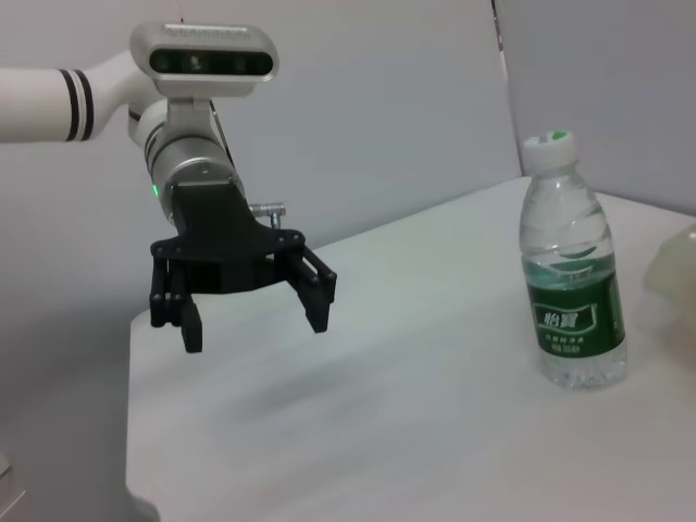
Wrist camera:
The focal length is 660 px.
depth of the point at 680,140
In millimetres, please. 676 mm
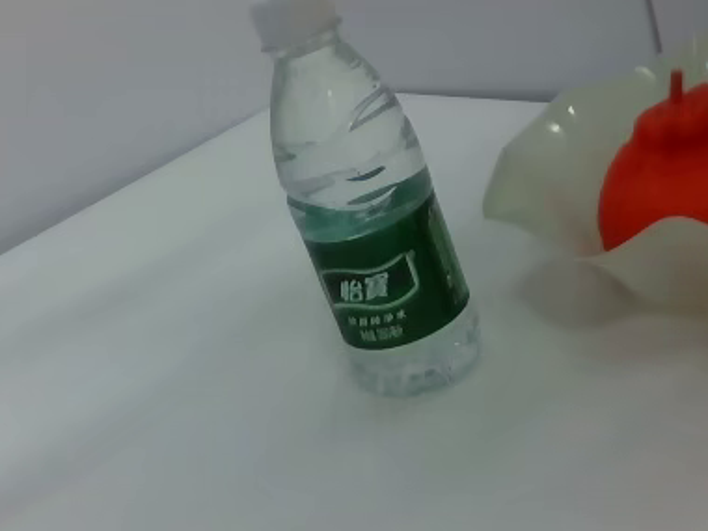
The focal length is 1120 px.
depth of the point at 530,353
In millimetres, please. 487 mm
